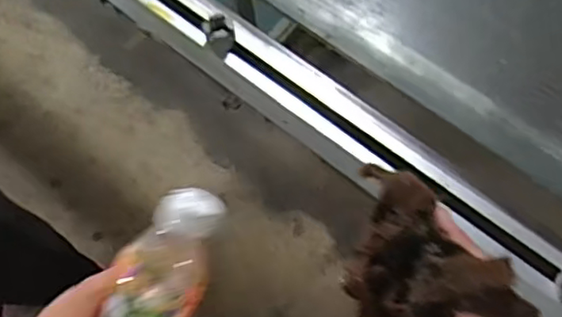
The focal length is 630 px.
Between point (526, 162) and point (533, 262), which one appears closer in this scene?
point (533, 262)

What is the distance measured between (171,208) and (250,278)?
1213 mm

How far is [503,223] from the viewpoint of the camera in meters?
0.704

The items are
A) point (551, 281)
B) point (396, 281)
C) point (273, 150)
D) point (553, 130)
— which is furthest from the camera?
point (273, 150)

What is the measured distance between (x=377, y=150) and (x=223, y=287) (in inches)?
37.65

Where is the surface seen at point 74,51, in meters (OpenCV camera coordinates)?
(-0.601, -0.309, 1.867)

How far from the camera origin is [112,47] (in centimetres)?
183.4

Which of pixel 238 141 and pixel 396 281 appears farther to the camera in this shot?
pixel 238 141

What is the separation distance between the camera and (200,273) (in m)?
0.433

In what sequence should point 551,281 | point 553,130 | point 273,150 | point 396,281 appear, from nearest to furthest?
point 396,281, point 551,281, point 553,130, point 273,150

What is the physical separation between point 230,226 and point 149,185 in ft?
0.861

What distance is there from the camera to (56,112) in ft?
5.930

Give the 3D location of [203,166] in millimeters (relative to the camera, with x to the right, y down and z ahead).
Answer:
(-207, 21, 1684)

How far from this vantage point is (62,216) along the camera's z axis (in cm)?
172.8

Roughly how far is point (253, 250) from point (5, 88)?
2.886ft

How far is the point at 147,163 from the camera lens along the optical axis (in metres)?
1.706

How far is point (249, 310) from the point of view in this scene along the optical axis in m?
1.569

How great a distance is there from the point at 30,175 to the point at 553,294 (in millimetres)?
1487

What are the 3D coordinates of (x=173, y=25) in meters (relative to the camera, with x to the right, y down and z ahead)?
(-0.142, -0.175, 0.846)

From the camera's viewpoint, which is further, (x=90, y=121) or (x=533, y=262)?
(x=90, y=121)

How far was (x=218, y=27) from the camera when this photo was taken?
800 millimetres

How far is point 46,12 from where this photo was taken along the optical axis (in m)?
1.958

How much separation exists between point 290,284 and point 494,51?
0.913 meters
